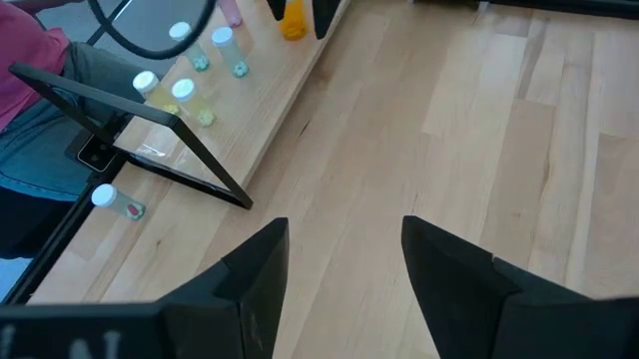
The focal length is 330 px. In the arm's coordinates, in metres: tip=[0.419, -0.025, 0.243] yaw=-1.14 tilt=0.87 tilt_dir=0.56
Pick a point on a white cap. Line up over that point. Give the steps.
White cap: pixel (105, 193)
Where the gripper would land: (367, 315)
Error right in the image ~ -0.287 m
Error up in the image ~ 0.125 m
Image right, in the arm's axes = (cos(yaw), sin(yaw)) = (cos(-1.14), sin(-1.14)) = (0.418, -0.909)
Image up, in the arm's axes = (-sin(yaw), cos(yaw)) = (0.909, 0.418)
Move = error right * image right + error up * image up = -0.287 * (0.418, -0.909) + 0.125 * (0.909, 0.418) = (-0.006, 0.313) m
New position = tip + move = (0.419, -0.025) + (-0.006, 0.313) = (0.413, 0.288) m
Length of the move = sqrt((-0.006)**2 + 0.313**2) = 0.313 m
Already lined up (within 0.02 m)? 0.313 >= 0.02, so no
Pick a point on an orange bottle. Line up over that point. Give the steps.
Orange bottle: pixel (294, 26)
Where the gripper would land: (367, 315)
Error right in the image ~ -0.071 m
Error up in the image ~ 0.353 m
Image right, in the arm's axes = (cos(yaw), sin(yaw)) = (cos(-1.14), sin(-1.14)) = (0.418, -0.909)
Image up, in the arm's axes = (-sin(yaw), cos(yaw)) = (0.909, 0.418)
Move = error right * image right + error up * image up = -0.071 * (0.418, -0.909) + 0.353 * (0.909, 0.418) = (0.291, 0.212) m
New position = tip + move = (0.419, -0.025) + (0.291, 0.212) = (0.710, 0.187) m
Length of the move = sqrt(0.291**2 + 0.212**2) = 0.360 m
Already lined up (within 0.02 m)? 0.360 >= 0.02, so no
